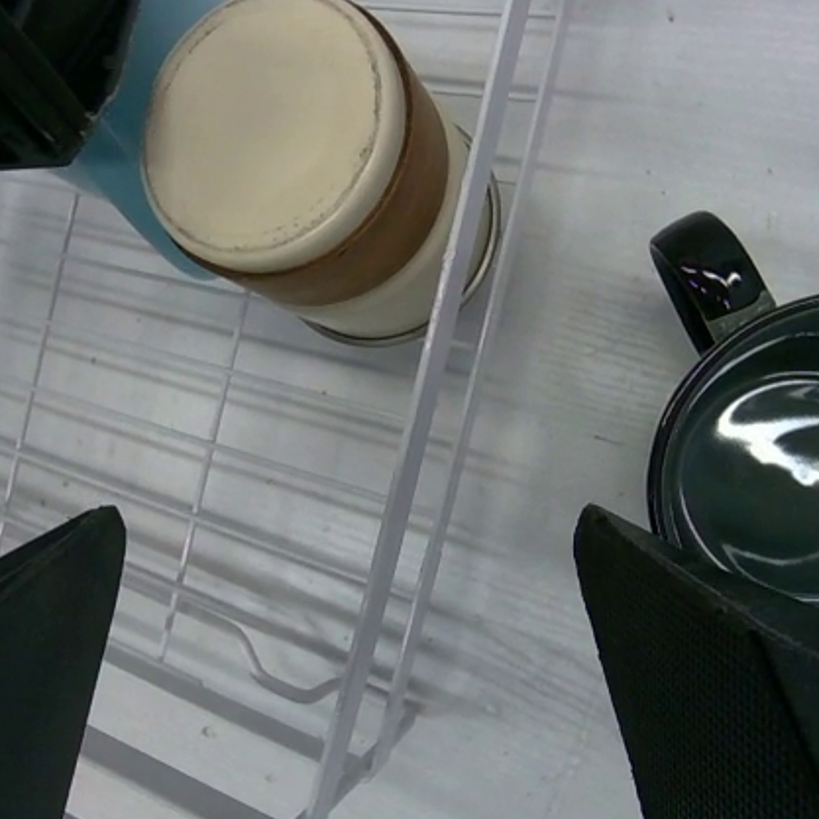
Which way, up or down in the image, would the brown cup at 297,138 have to slide to end up at the dark green cup at 808,450? Down.
To place the brown cup at 297,138 at the dark green cup at 808,450, which direction across the image would it travel, left or right? Right.
